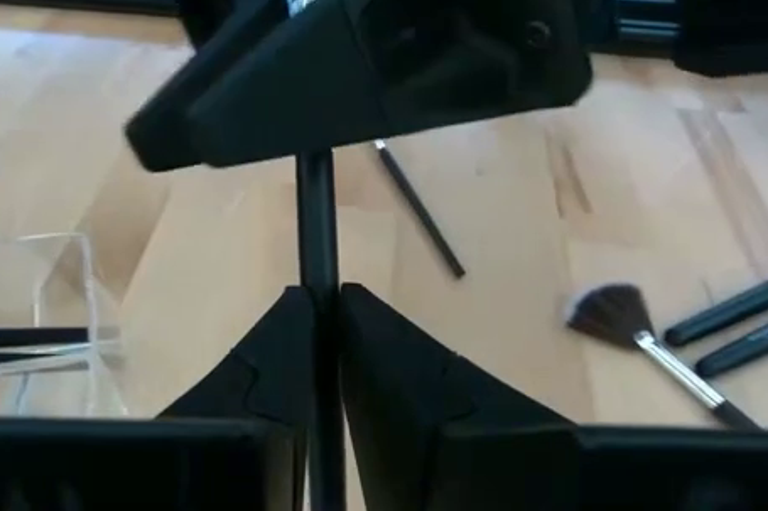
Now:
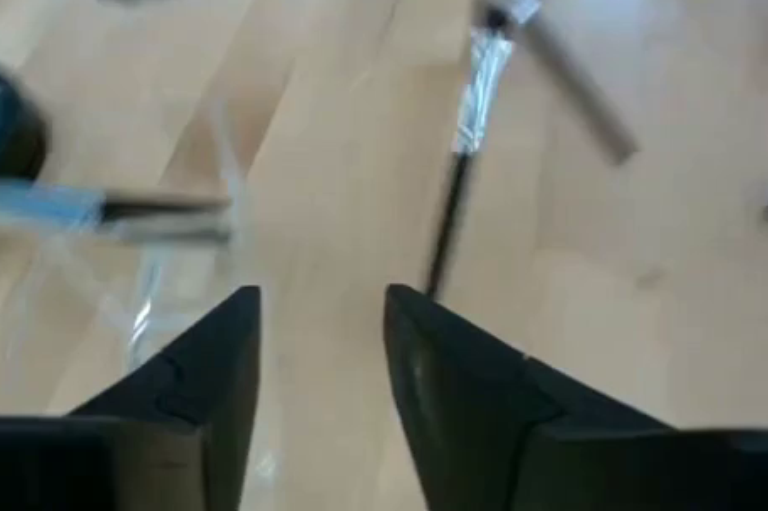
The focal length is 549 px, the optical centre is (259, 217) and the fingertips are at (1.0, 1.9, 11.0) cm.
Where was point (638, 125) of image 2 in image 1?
[469, 247]
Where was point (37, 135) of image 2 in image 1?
out of view
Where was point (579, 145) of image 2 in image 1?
[427, 260]
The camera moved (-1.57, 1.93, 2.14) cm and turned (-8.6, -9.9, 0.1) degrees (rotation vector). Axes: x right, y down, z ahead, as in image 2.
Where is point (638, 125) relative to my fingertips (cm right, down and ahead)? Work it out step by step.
Match in image 1: (469, 247)
Lens distortion: too large to triangulate
Estimated depth ~ 28.3 cm
Right of the camera ~ 19.8 cm
Down from the camera ~ -4.8 cm
Offset = (right, down, depth) - fingertips = (19.8, -4.8, 28.3) - (1.0, 1.9, 11.0) = (18.8, -6.7, 17.3) cm
Is that point where the fingertips would close? no
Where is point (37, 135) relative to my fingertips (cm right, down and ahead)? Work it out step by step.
Match in image 1: out of view, so can't triangulate
Estimated depth ~ 32.7 cm
Right of the camera = (x - centre x) * depth / focal length = (37 - 259) * 32.7 / 549 = -13.2 cm
Down from the camera = (y - centre y) * depth / focal length = (135 - 217) * 32.7 / 549 = -4.9 cm
Offset = (right, down, depth) - fingertips = (-13.2, -4.9, 32.7) - (1.0, 1.9, 11.0) = (-14.2, -6.8, 21.7) cm
Is that point where the fingertips would close? no
